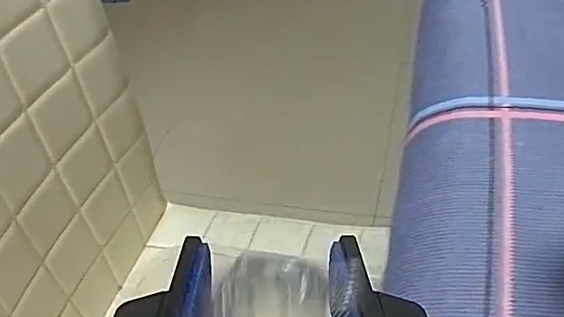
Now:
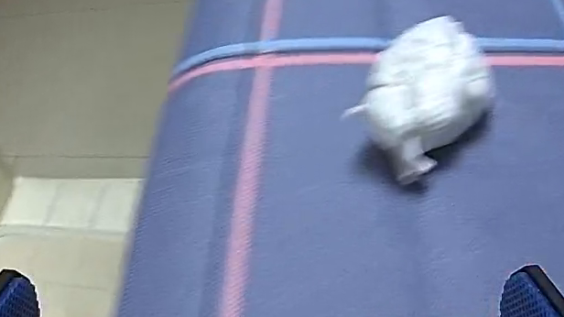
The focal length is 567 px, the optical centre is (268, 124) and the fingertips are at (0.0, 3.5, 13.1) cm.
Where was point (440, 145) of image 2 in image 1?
out of view
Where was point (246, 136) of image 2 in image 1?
[499, 173]
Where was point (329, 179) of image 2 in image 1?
out of view
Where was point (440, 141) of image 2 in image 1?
out of view
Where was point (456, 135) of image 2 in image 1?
out of view
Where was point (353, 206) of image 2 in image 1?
out of view
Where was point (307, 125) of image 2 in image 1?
[543, 168]
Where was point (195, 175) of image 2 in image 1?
[460, 201]
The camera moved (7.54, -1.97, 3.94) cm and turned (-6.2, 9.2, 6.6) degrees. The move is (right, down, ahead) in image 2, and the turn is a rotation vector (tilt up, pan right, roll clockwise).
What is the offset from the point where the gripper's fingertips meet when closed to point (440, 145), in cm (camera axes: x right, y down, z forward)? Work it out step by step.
Same point in image 1: out of view, so can't triangulate
Depth by eye ≈ 19.7 cm
Right of the camera ≈ 6.2 cm
Down from the camera ≈ 0.8 cm
Offset = (right, down, depth) - fingertips = (6.2, 0.8, 19.7) - (0.0, 3.5, 13.1) = (6.2, -2.7, 6.6) cm
If I closed now, would that point be between the fingertips? no
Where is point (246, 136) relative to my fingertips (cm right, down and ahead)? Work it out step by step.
Same point in image 1: (499, 173)
Lens distortion: too large to triangulate
Depth by eye ≈ 22.2 cm
Right of the camera = (x - centre x) * depth / focal length = (246 - 268) * 22.2 / 567 = -0.9 cm
Down from the camera = (y - centre y) * depth / focal length = (136 - 124) * 22.2 / 567 = 0.5 cm
Offset = (right, down, depth) - fingertips = (-0.9, 0.5, 22.2) - (0.0, 3.5, 13.1) = (-0.9, -3.0, 9.1) cm
If I closed now, would that point be between the fingertips? no
